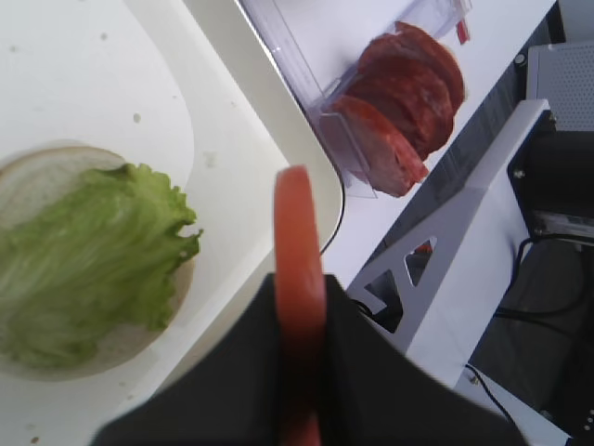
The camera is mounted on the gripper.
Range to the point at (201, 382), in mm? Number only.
69
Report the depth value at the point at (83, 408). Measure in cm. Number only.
19.5
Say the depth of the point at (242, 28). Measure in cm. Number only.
19.7
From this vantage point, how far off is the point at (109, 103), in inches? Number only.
7.3
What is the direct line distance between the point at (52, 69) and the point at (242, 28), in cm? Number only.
7.7
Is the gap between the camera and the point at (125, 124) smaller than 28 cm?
yes
